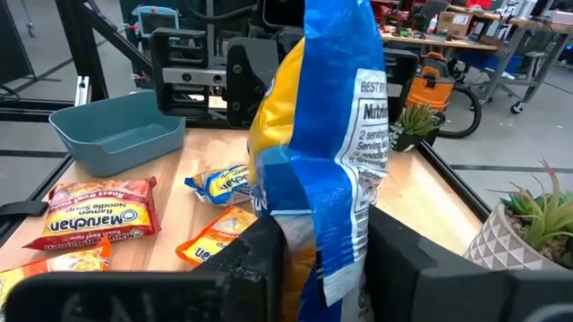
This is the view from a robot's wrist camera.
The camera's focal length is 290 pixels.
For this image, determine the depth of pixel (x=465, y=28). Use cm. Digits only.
312.2
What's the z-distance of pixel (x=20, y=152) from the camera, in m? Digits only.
1.842
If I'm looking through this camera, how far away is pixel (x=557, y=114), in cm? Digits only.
349.3
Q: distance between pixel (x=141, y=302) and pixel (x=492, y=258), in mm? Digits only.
398
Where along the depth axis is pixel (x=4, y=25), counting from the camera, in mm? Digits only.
2448
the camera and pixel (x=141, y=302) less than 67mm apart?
yes
